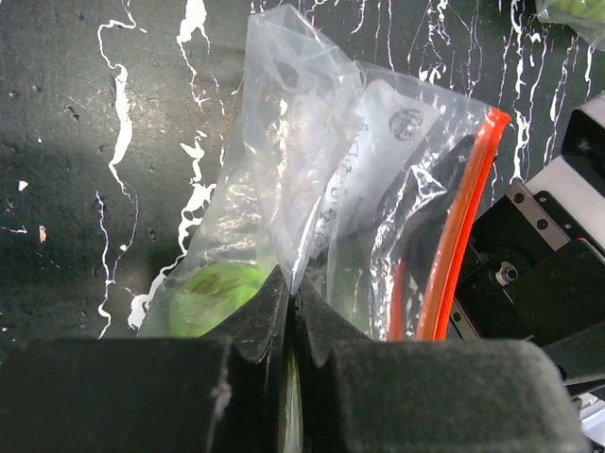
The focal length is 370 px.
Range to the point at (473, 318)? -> About 23.0 centimeters
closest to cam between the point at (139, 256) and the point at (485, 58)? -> The point at (139, 256)
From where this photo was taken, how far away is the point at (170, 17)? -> About 18.6 centimeters
